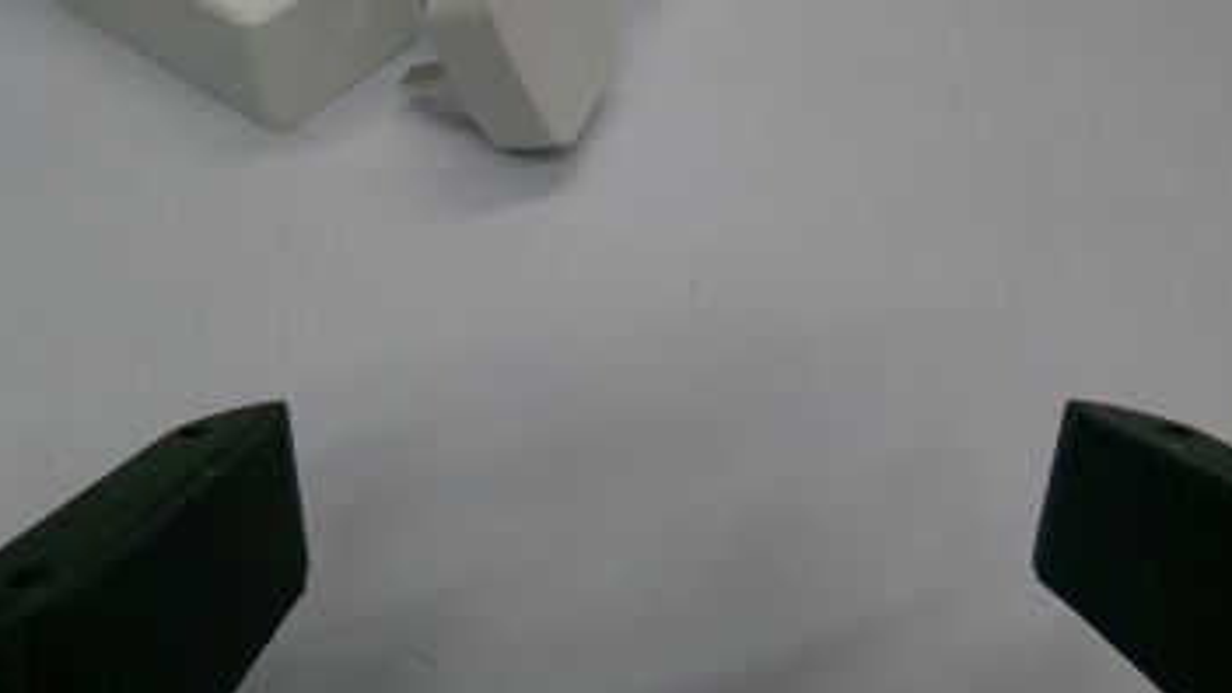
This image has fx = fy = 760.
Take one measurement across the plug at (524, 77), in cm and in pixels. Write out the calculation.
Physical size ≈ 4.2 cm
Edge pixels: (407, 77), (610, 77)
Size in pixels = 610 − 407 = 203 px
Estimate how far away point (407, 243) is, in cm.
14.5
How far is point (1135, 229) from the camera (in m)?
0.17
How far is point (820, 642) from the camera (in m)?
0.12
